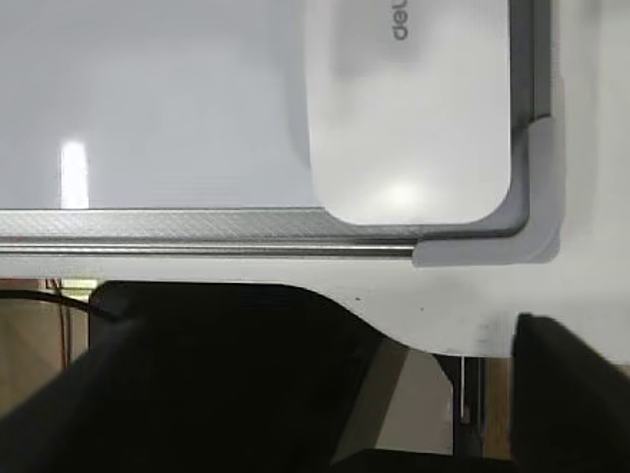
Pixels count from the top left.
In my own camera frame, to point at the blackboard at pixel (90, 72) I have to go up.
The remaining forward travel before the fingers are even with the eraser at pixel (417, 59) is 0.108m.
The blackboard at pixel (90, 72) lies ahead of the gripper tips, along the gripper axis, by 0.167m.
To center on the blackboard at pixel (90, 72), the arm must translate left.
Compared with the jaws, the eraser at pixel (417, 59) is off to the right.
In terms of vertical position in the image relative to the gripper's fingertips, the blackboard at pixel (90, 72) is further up.
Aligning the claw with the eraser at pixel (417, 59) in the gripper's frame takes 0.028m to the right and 0.030m up.
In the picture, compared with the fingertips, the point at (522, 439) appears lower.
